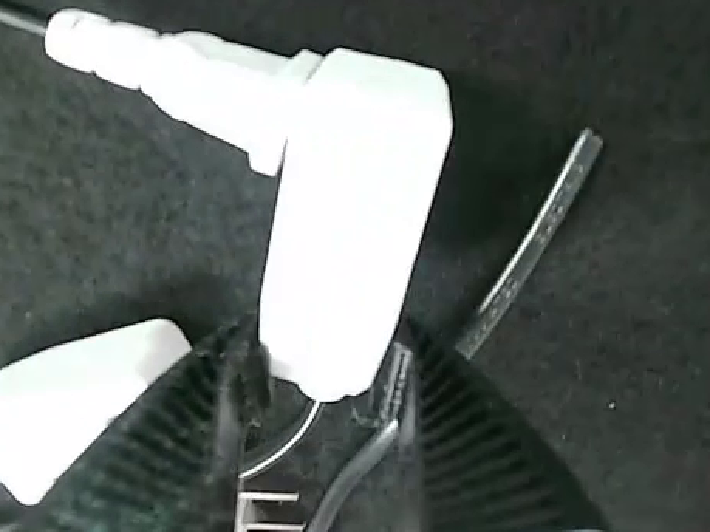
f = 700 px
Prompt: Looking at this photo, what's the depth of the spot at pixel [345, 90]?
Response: 9.5 cm

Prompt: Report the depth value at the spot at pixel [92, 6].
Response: 11.2 cm

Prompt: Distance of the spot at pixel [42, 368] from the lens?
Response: 14.9 cm

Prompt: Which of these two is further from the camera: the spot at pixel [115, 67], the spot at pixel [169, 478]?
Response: The spot at pixel [115, 67]

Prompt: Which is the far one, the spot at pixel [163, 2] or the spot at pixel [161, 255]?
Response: The spot at pixel [161, 255]

